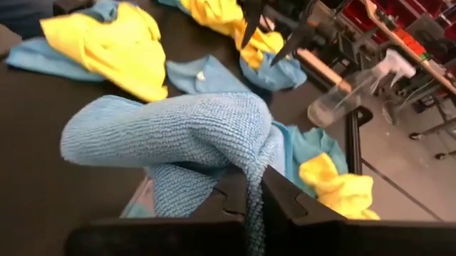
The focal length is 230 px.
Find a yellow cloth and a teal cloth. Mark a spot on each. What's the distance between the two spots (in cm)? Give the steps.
Yellow cloth: at (343, 190), depth ≈ 46.3 cm
Teal cloth: at (312, 142), depth ≈ 61.0 cm
Offset across the image ≈ 8.9 cm
Depth offset = 61.0 - 46.3 = 14.7 cm
Distance = sqrt(offset across the image^2 + depth offset^2) = sqrt(8.9^2 + 14.7^2) = 17.2 cm
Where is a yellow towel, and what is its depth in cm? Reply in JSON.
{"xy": [217, 14], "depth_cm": 59.3}
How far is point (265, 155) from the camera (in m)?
0.10
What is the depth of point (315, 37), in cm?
37.6
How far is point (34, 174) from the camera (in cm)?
29.7
